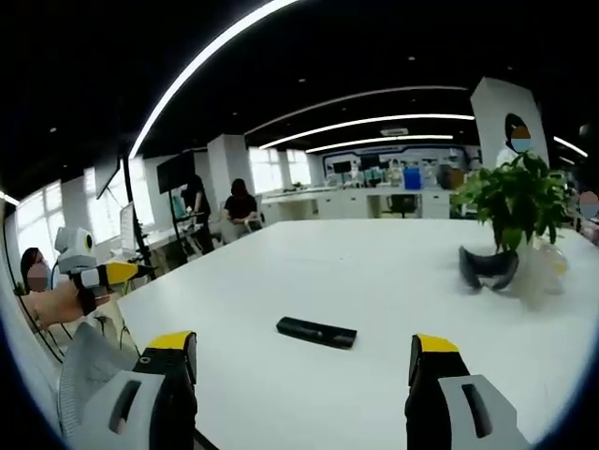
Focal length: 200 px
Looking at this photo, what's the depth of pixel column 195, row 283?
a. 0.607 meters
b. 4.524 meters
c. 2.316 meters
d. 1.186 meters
a
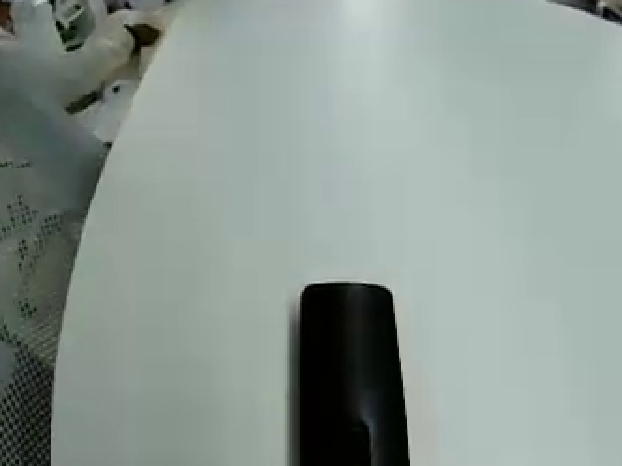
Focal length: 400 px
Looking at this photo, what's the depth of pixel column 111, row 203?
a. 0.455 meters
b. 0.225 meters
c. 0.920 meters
b
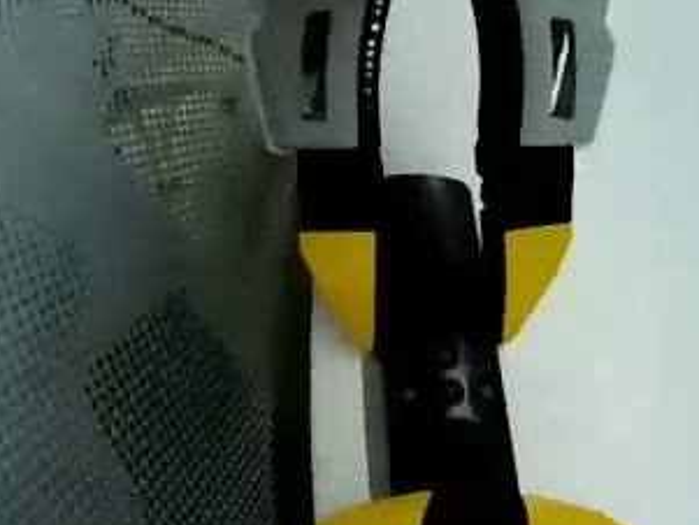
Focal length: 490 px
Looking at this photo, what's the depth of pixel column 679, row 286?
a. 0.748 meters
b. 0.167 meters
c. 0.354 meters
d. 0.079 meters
b
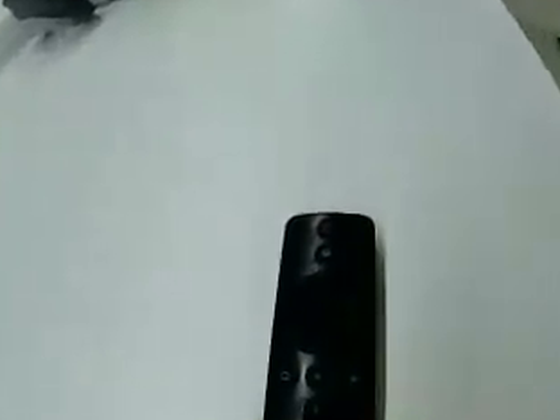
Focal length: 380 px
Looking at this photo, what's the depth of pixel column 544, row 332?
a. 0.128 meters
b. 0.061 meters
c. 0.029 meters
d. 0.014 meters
a
